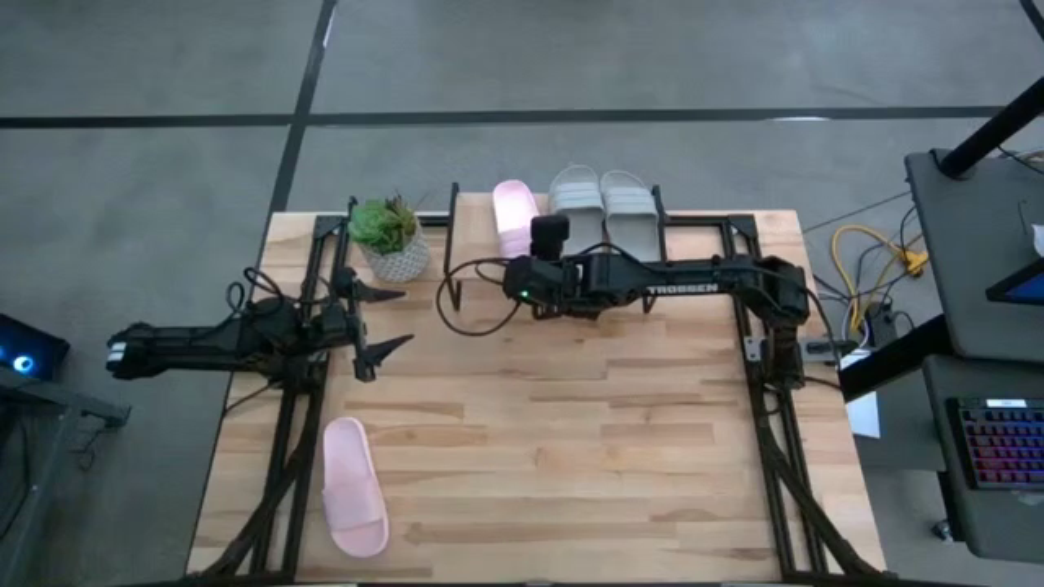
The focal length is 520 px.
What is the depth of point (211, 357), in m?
0.90
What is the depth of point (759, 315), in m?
0.70
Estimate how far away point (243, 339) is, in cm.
81.1
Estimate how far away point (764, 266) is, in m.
0.73
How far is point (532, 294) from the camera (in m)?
0.74
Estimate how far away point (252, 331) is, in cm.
81.6
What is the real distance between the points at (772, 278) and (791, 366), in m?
0.25
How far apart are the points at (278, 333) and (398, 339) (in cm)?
17.7
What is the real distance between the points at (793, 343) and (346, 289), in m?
0.71
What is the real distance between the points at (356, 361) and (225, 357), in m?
0.28
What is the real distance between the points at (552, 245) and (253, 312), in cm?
46.1
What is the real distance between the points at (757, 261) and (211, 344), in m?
0.82
